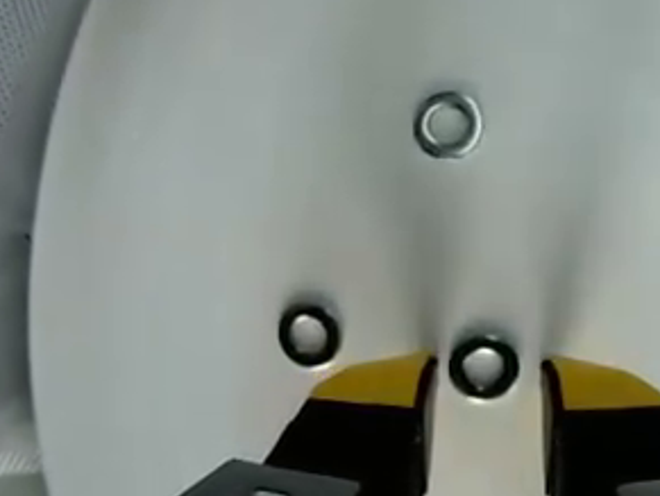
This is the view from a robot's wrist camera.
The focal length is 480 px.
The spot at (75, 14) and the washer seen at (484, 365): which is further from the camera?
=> That's the spot at (75, 14).
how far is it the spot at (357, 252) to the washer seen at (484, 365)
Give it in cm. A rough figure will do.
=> Looks like 5cm.
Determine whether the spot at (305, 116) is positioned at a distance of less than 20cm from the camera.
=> yes
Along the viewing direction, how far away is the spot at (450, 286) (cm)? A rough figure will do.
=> Looks like 13cm.
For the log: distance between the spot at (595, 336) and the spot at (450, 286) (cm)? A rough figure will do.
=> My estimate is 4cm.
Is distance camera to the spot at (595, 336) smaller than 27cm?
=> yes
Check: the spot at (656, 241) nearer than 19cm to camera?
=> yes
